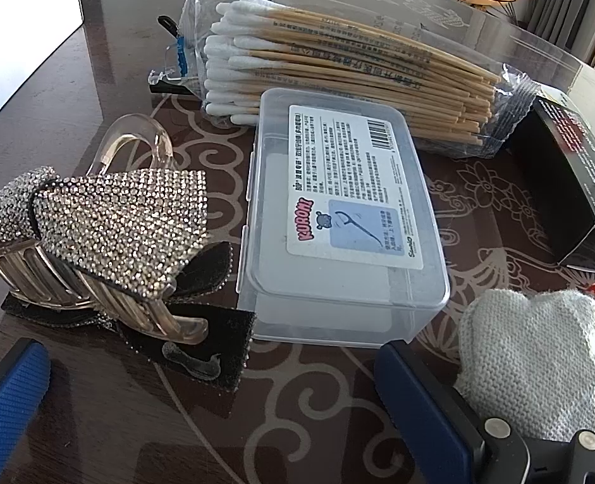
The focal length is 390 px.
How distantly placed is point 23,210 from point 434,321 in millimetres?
133

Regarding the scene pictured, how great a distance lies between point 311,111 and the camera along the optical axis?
13.7 centimetres

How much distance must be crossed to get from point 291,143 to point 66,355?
0.328 feet

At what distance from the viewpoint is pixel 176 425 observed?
0.324 ft

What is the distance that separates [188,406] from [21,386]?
0.048 m

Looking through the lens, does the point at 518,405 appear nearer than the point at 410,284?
Yes

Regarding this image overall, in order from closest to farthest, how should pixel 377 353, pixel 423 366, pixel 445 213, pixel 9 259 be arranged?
pixel 9 259, pixel 423 366, pixel 377 353, pixel 445 213

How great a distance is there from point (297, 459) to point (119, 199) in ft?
0.280

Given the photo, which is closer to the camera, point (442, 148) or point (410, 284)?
point (410, 284)

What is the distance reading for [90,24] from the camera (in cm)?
22.9

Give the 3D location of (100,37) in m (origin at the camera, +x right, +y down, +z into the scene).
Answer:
(-0.129, -0.144, 0.218)

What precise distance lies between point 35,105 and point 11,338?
0.446ft

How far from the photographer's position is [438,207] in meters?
0.168

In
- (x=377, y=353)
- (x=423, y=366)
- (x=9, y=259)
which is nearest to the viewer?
(x=9, y=259)

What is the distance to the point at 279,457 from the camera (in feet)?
0.327

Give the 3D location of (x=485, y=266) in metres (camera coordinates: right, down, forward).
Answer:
(0.082, 0.011, 0.154)

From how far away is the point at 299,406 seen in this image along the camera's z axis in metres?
0.109

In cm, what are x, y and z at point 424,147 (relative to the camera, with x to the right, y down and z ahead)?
(6.6, -4.6, 18.6)

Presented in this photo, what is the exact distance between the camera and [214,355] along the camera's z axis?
92 millimetres

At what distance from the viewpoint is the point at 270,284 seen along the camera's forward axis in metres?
0.095

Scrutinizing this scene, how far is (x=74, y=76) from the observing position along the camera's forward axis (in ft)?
0.611

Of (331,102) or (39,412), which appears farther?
(331,102)

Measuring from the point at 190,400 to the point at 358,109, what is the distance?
4.64 inches
